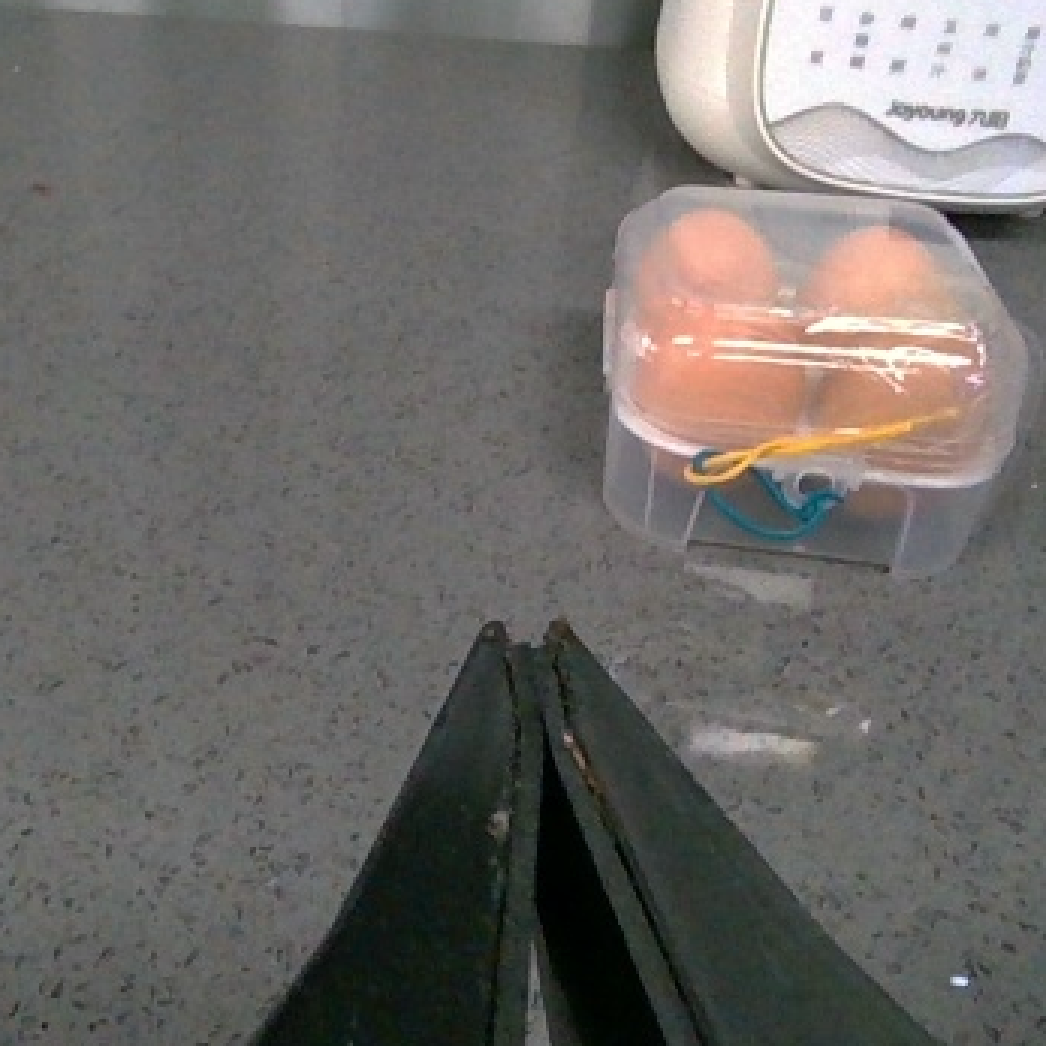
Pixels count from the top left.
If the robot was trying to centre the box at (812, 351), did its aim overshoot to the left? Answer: Yes.
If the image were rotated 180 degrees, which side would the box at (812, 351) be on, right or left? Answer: Left.
